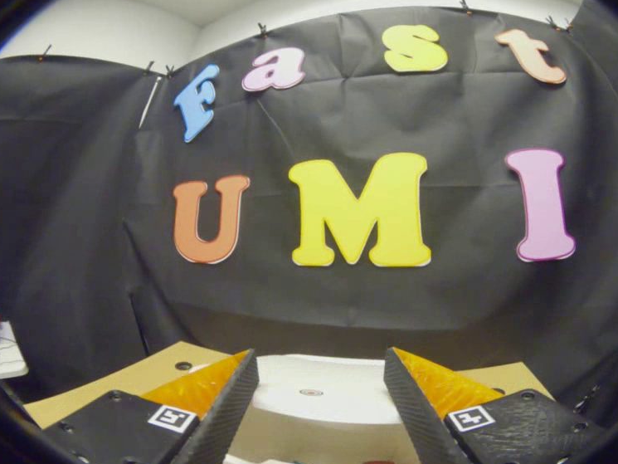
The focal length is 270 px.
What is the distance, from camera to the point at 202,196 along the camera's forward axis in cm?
81.0

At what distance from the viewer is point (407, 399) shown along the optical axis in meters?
0.091

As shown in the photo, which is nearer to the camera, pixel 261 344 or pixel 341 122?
pixel 341 122

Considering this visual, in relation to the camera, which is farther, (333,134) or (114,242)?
(114,242)

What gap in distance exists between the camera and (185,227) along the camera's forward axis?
82.1 cm

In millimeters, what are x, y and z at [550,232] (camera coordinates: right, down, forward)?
(542, -4, 415)

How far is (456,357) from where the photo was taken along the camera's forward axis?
1.725ft

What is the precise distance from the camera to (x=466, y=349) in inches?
20.28

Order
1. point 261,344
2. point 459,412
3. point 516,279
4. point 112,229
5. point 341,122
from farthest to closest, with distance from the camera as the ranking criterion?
point 112,229 → point 261,344 → point 341,122 → point 516,279 → point 459,412

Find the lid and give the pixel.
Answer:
[313,395]

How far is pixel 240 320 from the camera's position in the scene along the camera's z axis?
745 millimetres

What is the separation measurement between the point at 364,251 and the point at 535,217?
42.5 cm

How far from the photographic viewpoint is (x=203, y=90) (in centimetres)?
84.3

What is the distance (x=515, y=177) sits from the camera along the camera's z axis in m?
0.462

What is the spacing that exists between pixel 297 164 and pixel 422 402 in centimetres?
67.6

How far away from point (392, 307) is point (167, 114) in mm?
1156

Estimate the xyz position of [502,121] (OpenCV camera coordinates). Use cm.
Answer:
(46.7, -31.6, 47.1)

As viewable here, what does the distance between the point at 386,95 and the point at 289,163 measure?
339mm
